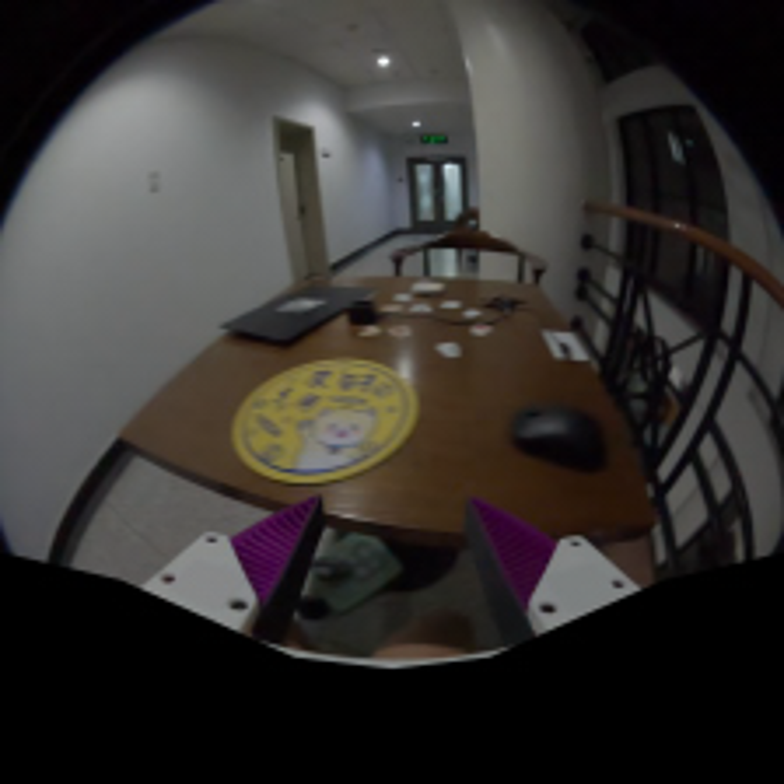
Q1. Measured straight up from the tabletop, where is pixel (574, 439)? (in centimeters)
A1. Relative to the tabletop, the height of pixel (574, 439) is 2.7 centimeters.

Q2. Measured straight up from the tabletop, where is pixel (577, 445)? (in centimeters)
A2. Pixel (577, 445) is 2.3 centimeters above the tabletop.

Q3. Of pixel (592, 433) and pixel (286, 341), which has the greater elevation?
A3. Of pixel (592, 433) and pixel (286, 341), pixel (592, 433) is higher.

